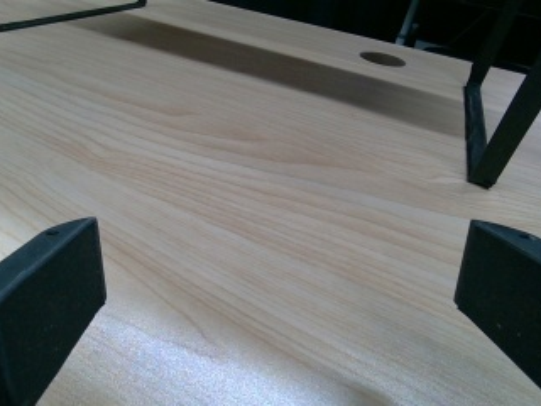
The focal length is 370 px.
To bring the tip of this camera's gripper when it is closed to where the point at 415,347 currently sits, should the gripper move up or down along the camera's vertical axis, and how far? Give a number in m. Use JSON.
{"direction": "down", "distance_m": 0.026}

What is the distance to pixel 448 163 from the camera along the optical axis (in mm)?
161

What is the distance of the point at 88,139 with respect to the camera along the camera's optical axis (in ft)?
0.43

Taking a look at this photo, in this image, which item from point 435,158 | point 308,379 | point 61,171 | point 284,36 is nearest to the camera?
point 308,379

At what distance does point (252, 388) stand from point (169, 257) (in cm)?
3.8

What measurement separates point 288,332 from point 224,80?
0.15m

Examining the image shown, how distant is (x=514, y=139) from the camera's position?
0.434ft

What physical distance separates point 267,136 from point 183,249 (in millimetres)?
74

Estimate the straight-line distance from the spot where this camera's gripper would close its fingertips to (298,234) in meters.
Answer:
0.008

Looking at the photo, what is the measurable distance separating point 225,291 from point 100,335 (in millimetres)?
29

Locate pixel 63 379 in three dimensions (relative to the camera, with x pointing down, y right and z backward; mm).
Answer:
(33, -38, -65)

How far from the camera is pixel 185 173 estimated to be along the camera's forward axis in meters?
0.12

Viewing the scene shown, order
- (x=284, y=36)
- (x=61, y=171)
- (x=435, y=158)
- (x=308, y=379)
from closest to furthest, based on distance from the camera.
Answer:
(x=308, y=379) → (x=61, y=171) → (x=435, y=158) → (x=284, y=36)

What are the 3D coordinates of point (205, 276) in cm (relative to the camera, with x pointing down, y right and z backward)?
(1.8, -1.6, -9.0)

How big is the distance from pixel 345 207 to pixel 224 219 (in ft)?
0.14

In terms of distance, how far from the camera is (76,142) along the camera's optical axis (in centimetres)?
12.8

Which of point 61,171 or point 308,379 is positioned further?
point 61,171

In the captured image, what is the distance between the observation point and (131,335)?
75 millimetres

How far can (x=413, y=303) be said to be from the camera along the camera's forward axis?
0.10m

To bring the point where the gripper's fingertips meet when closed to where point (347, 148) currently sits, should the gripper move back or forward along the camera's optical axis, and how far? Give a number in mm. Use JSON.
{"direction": "forward", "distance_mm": 44}

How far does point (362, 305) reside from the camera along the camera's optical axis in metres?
0.09

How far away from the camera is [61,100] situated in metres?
0.15

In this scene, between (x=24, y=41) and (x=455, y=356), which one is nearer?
(x=455, y=356)

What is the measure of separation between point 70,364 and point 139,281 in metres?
0.02

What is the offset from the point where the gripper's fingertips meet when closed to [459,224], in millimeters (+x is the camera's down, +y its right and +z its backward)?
(1, 61, -14)

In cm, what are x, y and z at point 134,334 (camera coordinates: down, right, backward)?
(2.7, -2.9, -7.5)

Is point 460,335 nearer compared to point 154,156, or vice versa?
point 460,335
